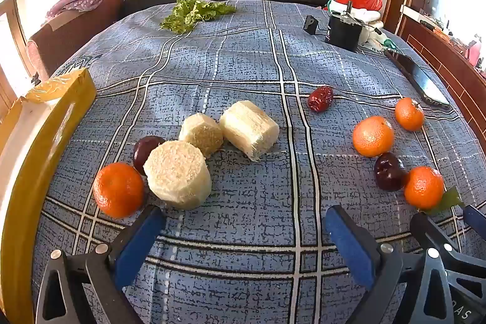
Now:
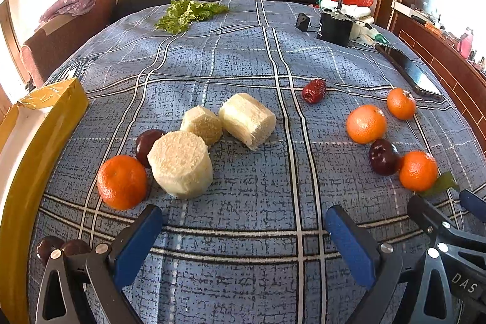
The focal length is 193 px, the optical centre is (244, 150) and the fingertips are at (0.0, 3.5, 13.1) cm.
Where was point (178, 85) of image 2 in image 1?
[179, 88]
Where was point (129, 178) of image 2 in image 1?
[125, 187]
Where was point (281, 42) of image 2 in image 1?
[287, 45]
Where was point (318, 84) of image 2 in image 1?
[324, 91]
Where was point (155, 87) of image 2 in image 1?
[157, 89]
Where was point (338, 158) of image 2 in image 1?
[342, 171]
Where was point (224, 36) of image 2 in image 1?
[229, 38]
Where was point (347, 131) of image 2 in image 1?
[353, 143]
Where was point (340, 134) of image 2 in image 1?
[346, 145]
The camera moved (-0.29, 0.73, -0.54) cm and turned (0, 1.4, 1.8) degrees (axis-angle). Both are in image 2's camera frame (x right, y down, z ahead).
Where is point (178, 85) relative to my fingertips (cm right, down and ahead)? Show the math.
Match in image 1: (179, 88)
Lens distortion: small
With the camera's turn undone = (179, 88) rotated by (0, -1.4, -1.8) degrees = (172, 90)
Shift in x = 172 - 178 = -6 px, too small to triangulate
Depth ≈ 17.7 cm
Right of the camera ≈ -6.6 cm
Down from the camera ≈ -6.5 cm
Offset = (right, down, depth) - fingertips = (-6.6, -6.5, 17.7) - (0.0, 3.5, 13.1) = (-6.6, -10.0, 4.6) cm
Between the fingers? no
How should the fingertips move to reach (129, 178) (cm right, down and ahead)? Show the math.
Match in image 1: (125, 187)
Lens distortion: too large to triangulate
Depth ≈ 10.0 cm
Right of the camera ≈ -6.9 cm
Down from the camera ≈ 1.7 cm
Offset = (right, down, depth) - fingertips = (-6.9, 1.7, 10.0) - (0.0, 3.5, 13.1) = (-6.9, -1.8, -3.1) cm
Between the fingers? no
